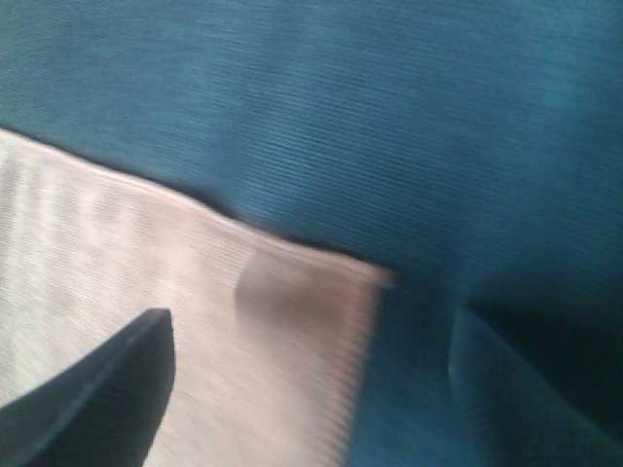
Q: whats closer to the camera the point at (133, 255) or the point at (420, 283)
A: point at (420, 283)
Q: whats closer to the camera the point at (567, 147) or the point at (336, 377)
A: point at (567, 147)
Q: whats closer to the camera the point at (140, 158) or the point at (326, 324)
A: point at (326, 324)
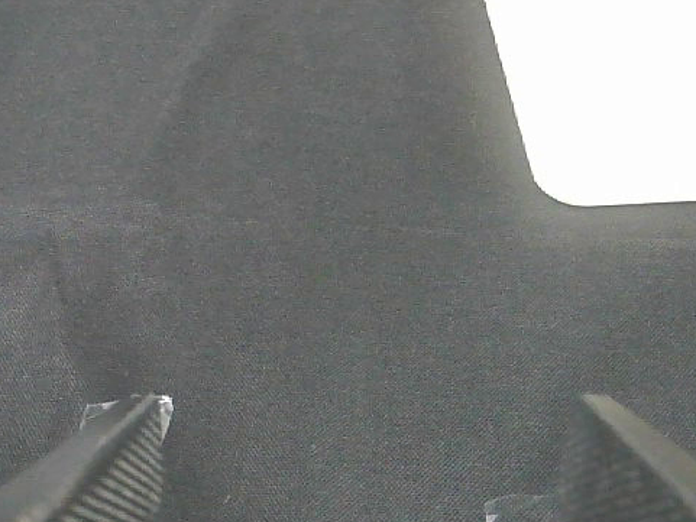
Q: whats closer to the camera the point at (578, 110) or the point at (472, 417)
A: point at (472, 417)
Q: whats closer to the camera the point at (470, 477) or the point at (136, 247)
A: point at (470, 477)
